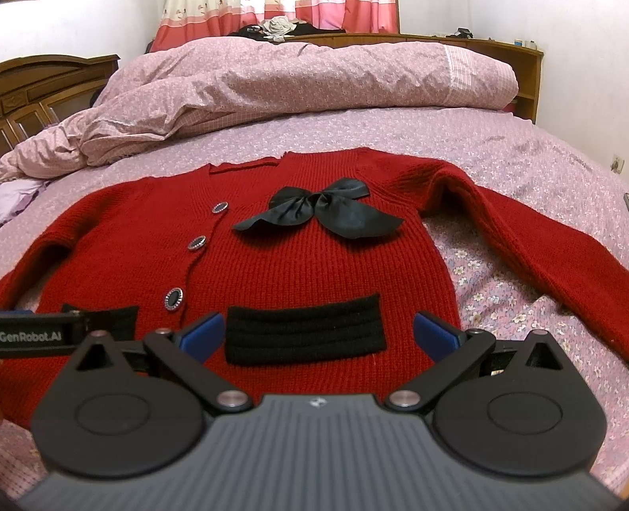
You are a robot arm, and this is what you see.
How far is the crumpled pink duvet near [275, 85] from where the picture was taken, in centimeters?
The crumpled pink duvet near [275, 85] lies at roughly 65.1 centimeters from the camera.
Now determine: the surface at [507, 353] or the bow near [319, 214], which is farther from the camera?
Of the surface at [507, 353] and the bow near [319, 214], the one sitting further away is the bow near [319, 214].
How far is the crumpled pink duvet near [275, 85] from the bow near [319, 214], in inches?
The real-world distance between the crumpled pink duvet near [275, 85] and the bow near [319, 214] is approximately 20.8 inches.
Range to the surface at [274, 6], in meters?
Along the camera's viewing axis, the surface at [274, 6] is 2.048 meters out.
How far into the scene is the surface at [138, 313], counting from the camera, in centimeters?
The estimated depth of the surface at [138, 313] from the camera is 22.9 centimeters.
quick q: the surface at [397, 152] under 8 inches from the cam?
Nope.
